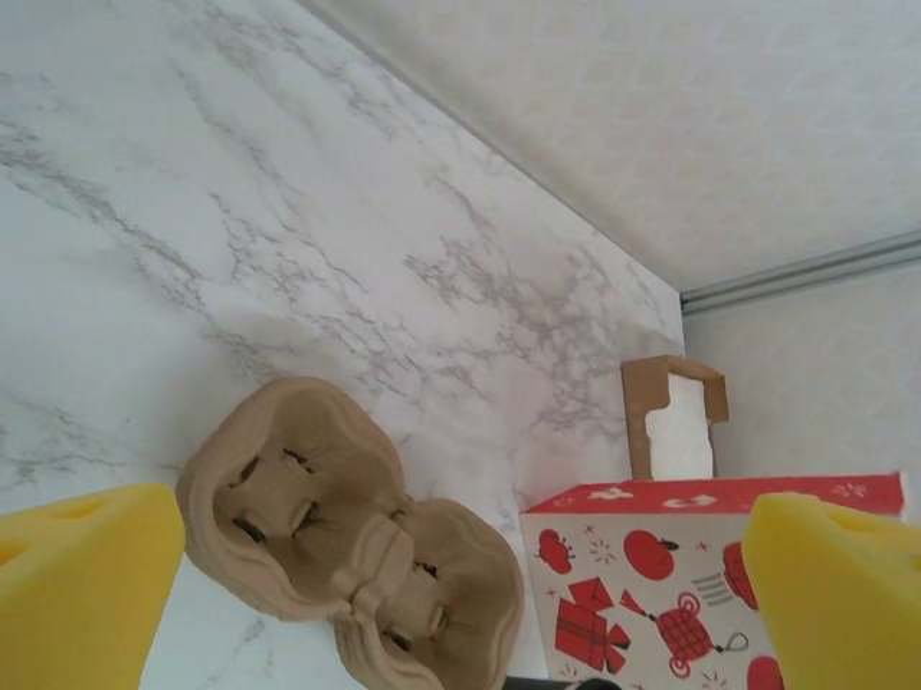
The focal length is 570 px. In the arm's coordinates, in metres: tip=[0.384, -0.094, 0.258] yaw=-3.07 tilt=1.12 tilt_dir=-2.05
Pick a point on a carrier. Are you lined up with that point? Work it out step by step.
Carrier: at (346, 534)
Going straight down, the gripper lands at: (65, 530)
Gap right in the picture ≈ 0.115 m
Gap up in the picture ≈ 0.003 m
Picture right, in the arm's axes = (cos(yaw), sin(yaw)) = (cos(-3.07), sin(-3.07)) = (-0.997, -0.072)
Picture up, in the arm's axes = (-sin(yaw), cos(yaw)) = (0.072, -0.997)
Move = gap right × picture right + gap up × picture up = 0.115 × (-0.997, -0.072) + 0.003 × (0.072, -0.997) = (-0.114, -0.011) m
Target = tip + move = (0.384, -0.094) + (-0.114, -0.011) = (0.270, -0.105) m
Length of the move = √((-0.114)² + (-0.011)²) = 0.115 m
Lined up (within 0.02 m)? 0.115 ≥ 0.02, so no
